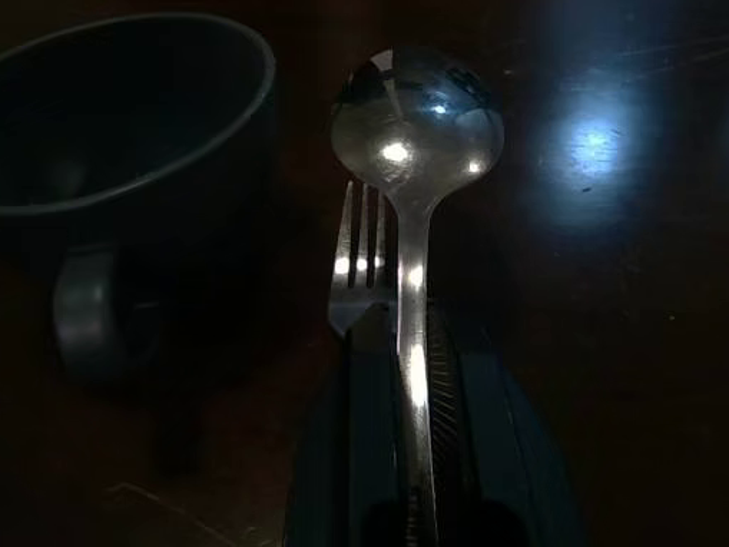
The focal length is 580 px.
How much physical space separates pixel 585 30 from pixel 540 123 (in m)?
0.095

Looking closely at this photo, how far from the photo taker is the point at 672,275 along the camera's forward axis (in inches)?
7.57

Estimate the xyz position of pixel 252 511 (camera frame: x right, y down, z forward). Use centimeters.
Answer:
(-2.8, 6.0, 14.9)

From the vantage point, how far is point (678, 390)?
165 mm

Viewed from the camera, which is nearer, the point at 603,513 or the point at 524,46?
the point at 603,513

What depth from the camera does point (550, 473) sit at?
0.246 feet

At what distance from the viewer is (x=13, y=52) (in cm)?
18.7

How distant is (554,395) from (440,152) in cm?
7.7

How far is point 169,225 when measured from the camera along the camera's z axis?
0.144 metres

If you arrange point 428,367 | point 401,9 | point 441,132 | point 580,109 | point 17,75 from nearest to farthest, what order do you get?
point 428,367 < point 441,132 < point 17,75 < point 580,109 < point 401,9

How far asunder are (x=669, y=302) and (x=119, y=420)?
0.169 metres

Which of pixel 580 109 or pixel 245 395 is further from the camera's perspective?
pixel 580 109

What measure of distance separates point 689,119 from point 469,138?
0.160 m

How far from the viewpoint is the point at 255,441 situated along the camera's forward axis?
16.0 cm

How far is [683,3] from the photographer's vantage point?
1.059ft

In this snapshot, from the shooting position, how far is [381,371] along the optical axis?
88 millimetres

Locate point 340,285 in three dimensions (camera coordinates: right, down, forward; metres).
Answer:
(-0.007, 0.003, 0.175)

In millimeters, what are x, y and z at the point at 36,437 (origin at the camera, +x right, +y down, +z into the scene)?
(-93, 47, 164)

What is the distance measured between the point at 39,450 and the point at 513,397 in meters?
0.140

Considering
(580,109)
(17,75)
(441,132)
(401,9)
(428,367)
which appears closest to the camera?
(428,367)

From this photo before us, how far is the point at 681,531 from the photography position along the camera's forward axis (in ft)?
0.466

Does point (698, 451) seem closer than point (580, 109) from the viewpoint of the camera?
Yes

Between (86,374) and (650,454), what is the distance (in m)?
0.140
